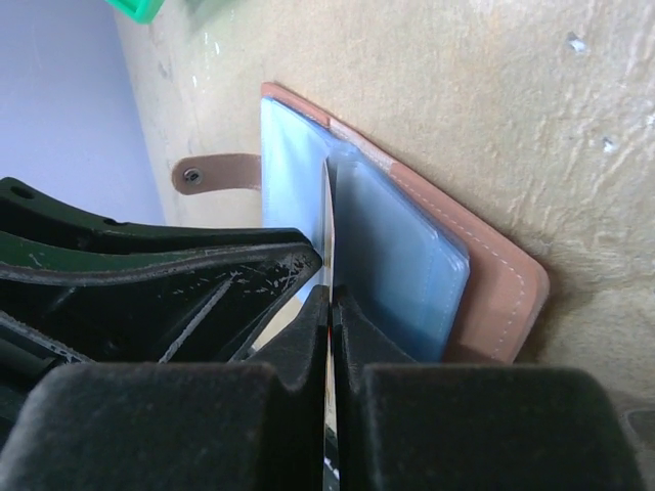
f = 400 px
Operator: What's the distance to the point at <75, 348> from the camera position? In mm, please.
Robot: 126 millimeters
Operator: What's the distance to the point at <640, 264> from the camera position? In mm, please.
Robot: 74 millimeters
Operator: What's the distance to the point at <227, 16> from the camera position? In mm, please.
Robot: 217 millimeters
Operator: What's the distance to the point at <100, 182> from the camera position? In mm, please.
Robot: 652 millimeters
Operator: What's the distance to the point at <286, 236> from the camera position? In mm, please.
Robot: 164 millimeters
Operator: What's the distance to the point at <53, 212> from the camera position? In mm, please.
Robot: 148 millimeters
